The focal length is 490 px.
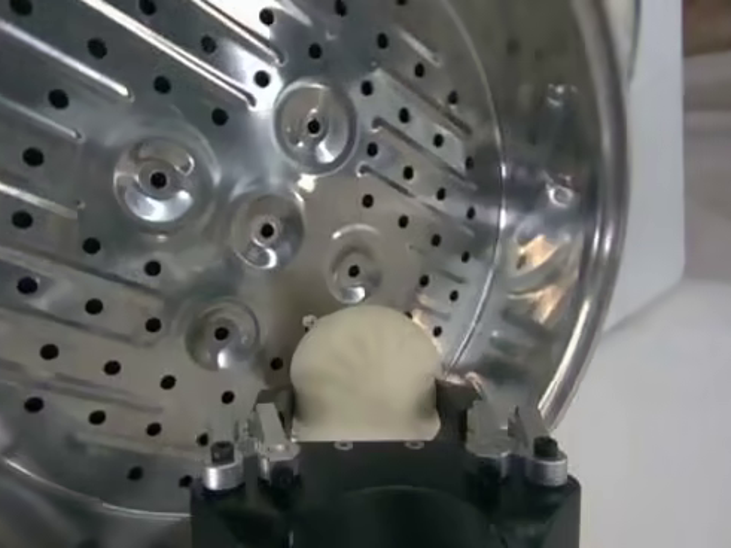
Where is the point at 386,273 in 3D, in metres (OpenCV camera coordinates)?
(0.011, 0.000, 0.259)

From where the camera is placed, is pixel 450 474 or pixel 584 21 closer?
pixel 450 474

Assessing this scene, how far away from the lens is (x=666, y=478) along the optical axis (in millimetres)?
440

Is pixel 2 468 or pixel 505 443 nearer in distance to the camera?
pixel 505 443

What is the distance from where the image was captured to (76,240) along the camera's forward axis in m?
0.18

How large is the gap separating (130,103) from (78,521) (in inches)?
6.85

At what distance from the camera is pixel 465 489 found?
0.474 ft

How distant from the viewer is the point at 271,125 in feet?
0.70

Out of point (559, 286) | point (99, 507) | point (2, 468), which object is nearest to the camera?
point (2, 468)

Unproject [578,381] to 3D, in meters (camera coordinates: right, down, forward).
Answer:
(0.108, 0.055, 0.252)

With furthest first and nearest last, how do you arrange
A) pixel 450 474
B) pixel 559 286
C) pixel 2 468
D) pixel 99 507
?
1. pixel 559 286
2. pixel 99 507
3. pixel 2 468
4. pixel 450 474

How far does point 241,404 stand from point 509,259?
0.17 m

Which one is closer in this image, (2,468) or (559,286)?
(2,468)

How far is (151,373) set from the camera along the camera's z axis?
8.26 inches

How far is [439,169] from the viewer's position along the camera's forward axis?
0.866 ft

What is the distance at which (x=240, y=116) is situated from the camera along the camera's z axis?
206 mm

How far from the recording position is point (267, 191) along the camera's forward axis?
0.22m

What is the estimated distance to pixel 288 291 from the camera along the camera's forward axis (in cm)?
23.4

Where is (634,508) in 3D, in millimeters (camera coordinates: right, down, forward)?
(230, 200, 422)

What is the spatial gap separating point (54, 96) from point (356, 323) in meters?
0.15

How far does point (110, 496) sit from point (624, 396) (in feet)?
1.68

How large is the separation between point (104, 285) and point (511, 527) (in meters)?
0.17
